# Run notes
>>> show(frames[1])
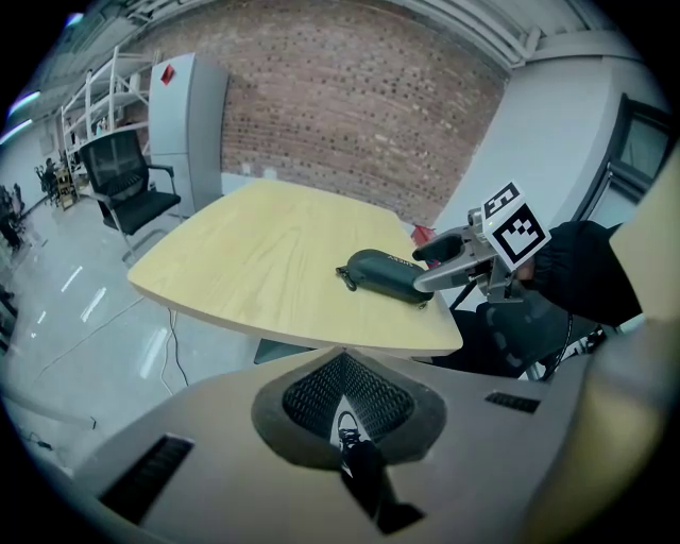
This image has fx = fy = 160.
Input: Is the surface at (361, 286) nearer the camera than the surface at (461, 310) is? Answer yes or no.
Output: Yes
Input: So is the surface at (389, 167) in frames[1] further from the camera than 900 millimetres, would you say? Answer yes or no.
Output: Yes
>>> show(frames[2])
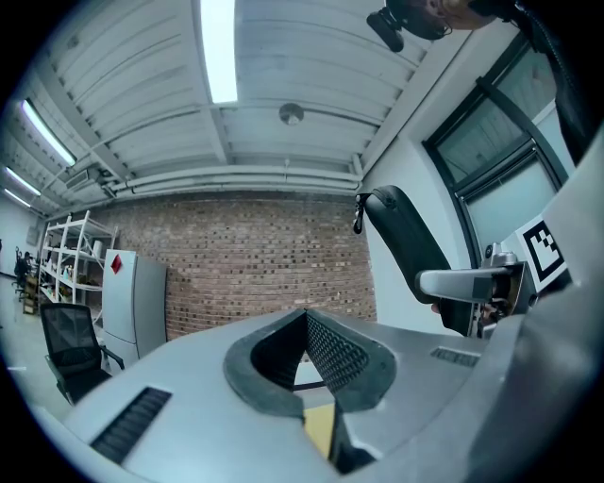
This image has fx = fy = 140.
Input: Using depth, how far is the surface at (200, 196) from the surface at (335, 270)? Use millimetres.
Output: 2055
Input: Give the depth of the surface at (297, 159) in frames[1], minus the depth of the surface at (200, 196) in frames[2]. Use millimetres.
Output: -262
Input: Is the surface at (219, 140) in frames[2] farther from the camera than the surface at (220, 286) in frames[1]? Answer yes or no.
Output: Yes
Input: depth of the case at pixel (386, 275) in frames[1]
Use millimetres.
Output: 242
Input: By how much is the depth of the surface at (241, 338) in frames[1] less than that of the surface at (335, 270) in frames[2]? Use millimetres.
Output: 962
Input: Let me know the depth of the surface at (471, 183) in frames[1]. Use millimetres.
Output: 1252
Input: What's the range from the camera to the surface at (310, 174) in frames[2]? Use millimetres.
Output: 1577
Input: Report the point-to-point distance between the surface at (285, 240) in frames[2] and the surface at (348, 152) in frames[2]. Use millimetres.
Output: 1439
